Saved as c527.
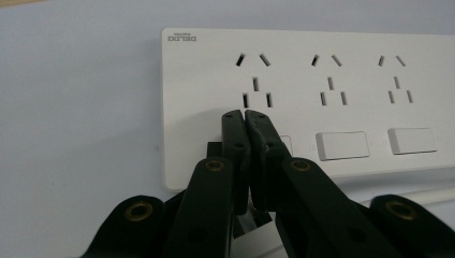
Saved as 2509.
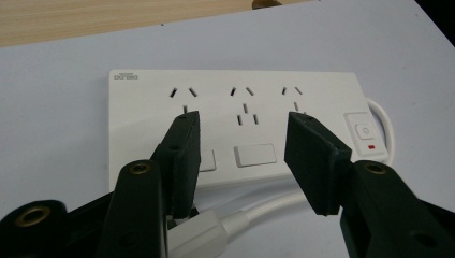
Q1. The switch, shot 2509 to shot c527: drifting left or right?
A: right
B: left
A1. A

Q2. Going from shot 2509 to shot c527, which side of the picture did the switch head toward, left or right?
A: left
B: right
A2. B

